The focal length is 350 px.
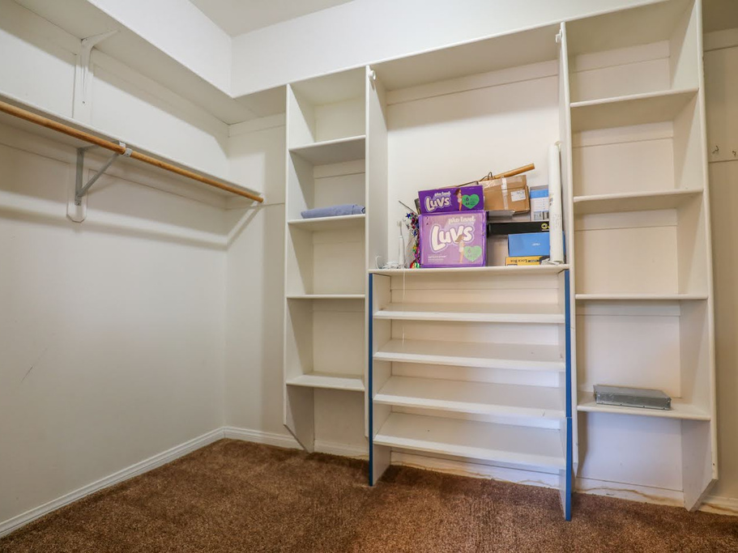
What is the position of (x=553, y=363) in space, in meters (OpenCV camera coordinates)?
(0.80, 0.38, 1.49)

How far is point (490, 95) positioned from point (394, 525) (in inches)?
84.9

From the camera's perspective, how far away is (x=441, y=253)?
1706mm

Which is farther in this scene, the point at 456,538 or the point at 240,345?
the point at 240,345

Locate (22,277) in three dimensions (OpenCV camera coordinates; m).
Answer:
(-1.47, 0.00, 1.54)

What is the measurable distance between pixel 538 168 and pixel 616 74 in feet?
1.80

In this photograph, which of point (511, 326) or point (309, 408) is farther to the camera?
point (309, 408)

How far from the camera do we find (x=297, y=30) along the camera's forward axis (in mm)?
2082

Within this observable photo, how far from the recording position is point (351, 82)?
6.59 ft

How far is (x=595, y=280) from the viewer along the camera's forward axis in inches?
66.7

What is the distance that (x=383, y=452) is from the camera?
1.93 metres

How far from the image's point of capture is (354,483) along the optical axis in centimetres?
181

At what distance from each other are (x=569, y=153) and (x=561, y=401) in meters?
1.10

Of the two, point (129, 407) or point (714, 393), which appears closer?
point (714, 393)

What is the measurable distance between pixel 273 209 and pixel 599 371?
2.11 metres

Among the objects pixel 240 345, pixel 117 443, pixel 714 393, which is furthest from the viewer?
pixel 240 345

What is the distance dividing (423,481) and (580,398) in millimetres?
888

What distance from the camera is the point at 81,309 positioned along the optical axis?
1.72 m

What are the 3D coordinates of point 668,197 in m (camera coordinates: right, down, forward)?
(1.26, -0.33, 1.43)

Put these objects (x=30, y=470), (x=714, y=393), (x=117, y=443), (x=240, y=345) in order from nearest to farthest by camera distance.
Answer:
(x=714, y=393) → (x=30, y=470) → (x=117, y=443) → (x=240, y=345)

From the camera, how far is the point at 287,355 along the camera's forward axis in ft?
6.52

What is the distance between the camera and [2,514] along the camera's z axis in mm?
1447

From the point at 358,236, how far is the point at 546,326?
1.16m
